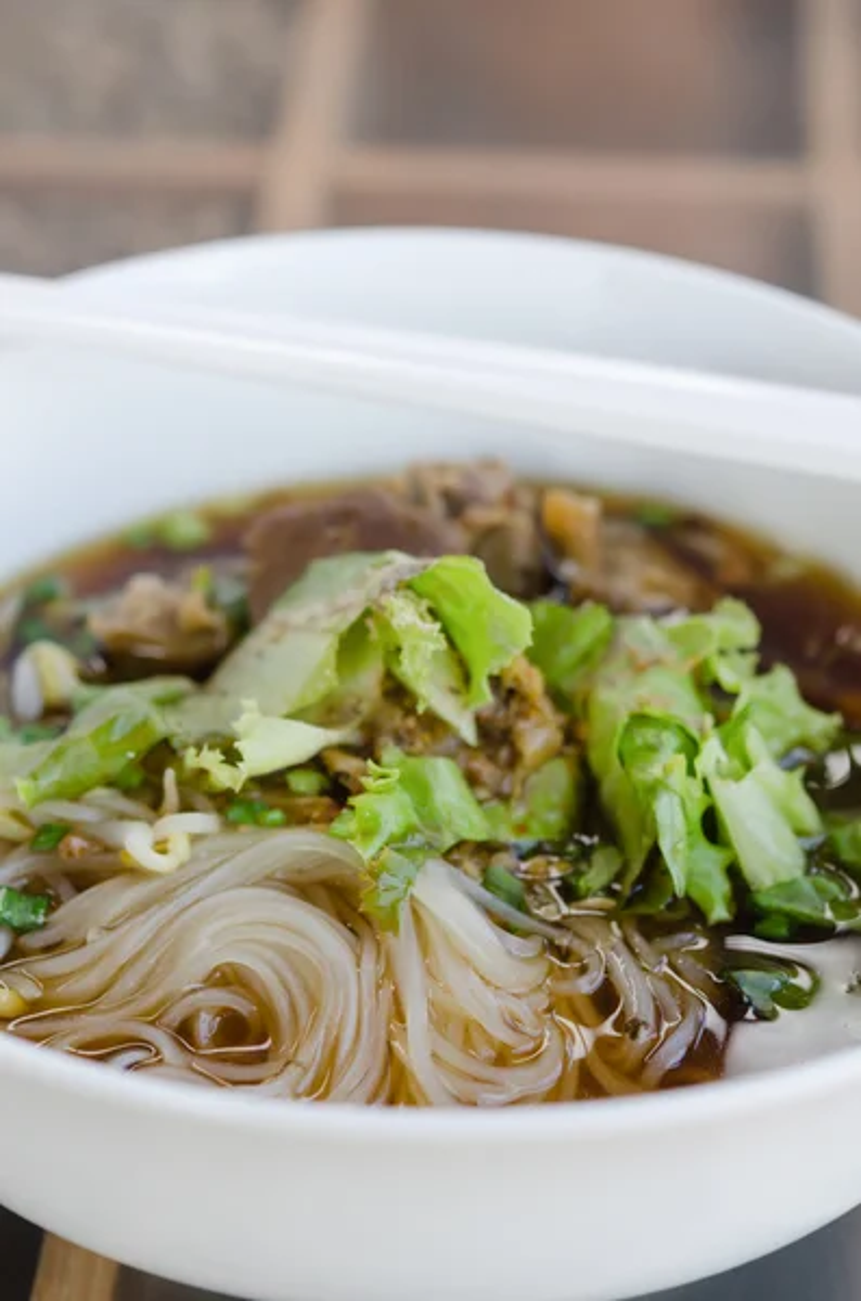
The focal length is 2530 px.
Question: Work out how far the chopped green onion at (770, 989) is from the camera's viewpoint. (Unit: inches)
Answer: About 18.9 inches

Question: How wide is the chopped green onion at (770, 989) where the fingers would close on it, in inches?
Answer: About 0.4 inches

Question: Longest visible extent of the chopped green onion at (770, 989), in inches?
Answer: About 0.7 inches

